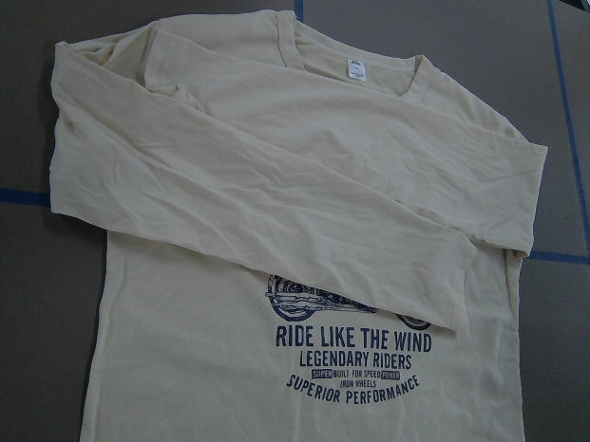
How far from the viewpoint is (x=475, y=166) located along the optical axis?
0.501 m

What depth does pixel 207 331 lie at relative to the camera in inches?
13.43

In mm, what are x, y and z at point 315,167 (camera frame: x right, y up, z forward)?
(19, 50, 412)

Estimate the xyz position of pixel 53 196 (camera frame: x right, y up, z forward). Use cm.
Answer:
(-17.5, 1.8, 32.0)

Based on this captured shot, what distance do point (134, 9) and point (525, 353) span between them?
512 mm

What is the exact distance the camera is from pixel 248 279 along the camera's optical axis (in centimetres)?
36.5

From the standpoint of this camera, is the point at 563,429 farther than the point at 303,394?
Yes

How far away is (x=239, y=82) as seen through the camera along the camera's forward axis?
0.412 meters

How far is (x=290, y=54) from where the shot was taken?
44.0 centimetres

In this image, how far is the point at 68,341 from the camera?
0.305 m

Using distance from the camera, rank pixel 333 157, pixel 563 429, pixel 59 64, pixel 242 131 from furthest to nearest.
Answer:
pixel 563 429 > pixel 333 157 > pixel 242 131 > pixel 59 64

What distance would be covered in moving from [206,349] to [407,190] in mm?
252

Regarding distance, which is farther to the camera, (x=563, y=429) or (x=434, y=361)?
(x=563, y=429)

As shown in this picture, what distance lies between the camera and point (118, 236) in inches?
13.21

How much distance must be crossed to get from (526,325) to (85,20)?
1.712ft

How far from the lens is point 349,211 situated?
16.44 inches

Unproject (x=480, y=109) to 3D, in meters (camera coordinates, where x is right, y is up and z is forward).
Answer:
(0.222, 0.134, 0.530)

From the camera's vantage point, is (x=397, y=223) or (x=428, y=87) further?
(x=428, y=87)

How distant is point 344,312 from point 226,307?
108mm

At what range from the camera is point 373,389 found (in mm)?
384

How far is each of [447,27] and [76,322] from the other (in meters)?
0.525

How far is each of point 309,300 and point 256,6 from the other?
29.5 centimetres

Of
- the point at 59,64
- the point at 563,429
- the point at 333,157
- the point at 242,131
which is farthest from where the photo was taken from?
the point at 563,429
